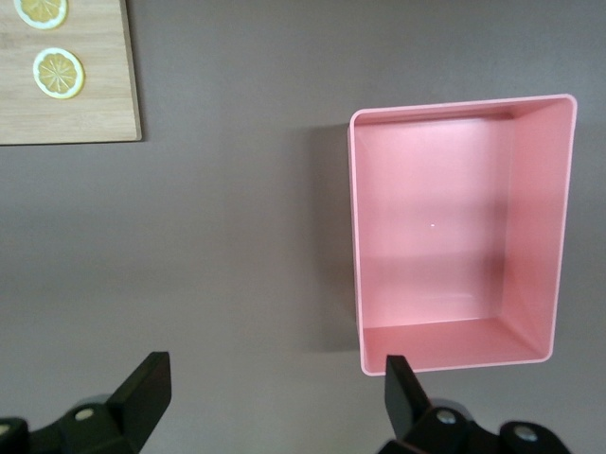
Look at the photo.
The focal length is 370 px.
How far am I from the salmon-pink bin seen at x=459, y=183, measured at the fingertips? Report lengths in centimetres.

42.1 centimeters

From the end effector's own viewpoint, up or down to point at the wooden board seen at x=101, y=113?

up

How far laterally do the gripper fingers have to travel to be aligned with the wooden board seen at x=101, y=113? Report lengths in centimetres.

24.3 centimeters to the left

Estimate the camera's range to the wooden board seen at x=101, y=113. Report lengths in centimetres.

45.9 centimeters

